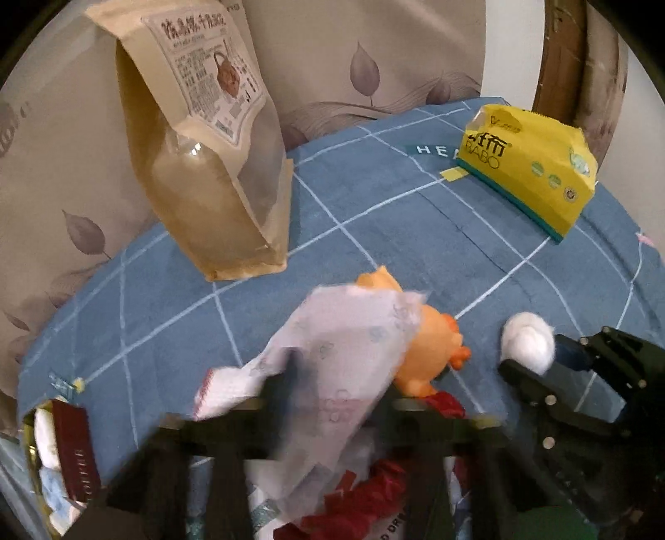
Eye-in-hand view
dist pixel column 508, row 268 to pixel column 323, row 255? Report lengths in m.
Answer: 0.160m
Which is farther away in this picture, pixel column 258, row 439 or the white floral packet at pixel column 341, row 357?
Answer: the white floral packet at pixel column 341, row 357
Does pixel column 453, row 184 lie beyond 0.1m of the camera?
Answer: yes
Check: pixel column 508, row 268 nearer than 0.1m to camera?
Answer: no
Distance of pixel column 399, row 169 from the lens? Report lengths in m.
Answer: 0.253m
From where this photo was taken, how far away is pixel column 371, row 237? Report lengths in m.
Answer: 0.211m
